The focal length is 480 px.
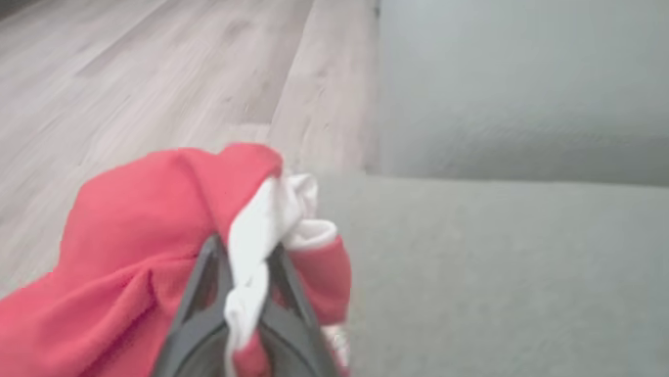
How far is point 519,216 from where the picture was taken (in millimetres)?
311

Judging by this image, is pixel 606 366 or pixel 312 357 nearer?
pixel 312 357

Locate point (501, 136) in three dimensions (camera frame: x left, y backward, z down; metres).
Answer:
(-0.154, -0.491, -0.049)

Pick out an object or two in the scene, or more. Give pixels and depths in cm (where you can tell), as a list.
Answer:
- wood floor (6,88): 138.8 cm
- garment (84,343)

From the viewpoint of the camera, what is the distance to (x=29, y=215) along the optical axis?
0.870 m

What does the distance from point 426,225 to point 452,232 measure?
0.049 ft

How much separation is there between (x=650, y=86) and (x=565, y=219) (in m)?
0.282

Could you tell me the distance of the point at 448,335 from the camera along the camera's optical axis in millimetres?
230

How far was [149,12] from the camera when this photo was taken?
6.715 feet

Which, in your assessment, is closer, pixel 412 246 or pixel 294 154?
pixel 412 246

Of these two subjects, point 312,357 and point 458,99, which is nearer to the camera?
point 312,357

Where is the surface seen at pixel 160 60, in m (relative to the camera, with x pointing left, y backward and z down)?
(0.584, -1.554, -0.438)

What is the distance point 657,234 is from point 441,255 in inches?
4.76

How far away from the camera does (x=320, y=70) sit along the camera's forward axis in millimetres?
1480

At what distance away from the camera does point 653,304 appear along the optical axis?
0.815 ft

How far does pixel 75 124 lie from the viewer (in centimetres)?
118.5

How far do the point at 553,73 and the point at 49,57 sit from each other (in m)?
1.699

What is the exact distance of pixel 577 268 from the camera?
10.59 inches
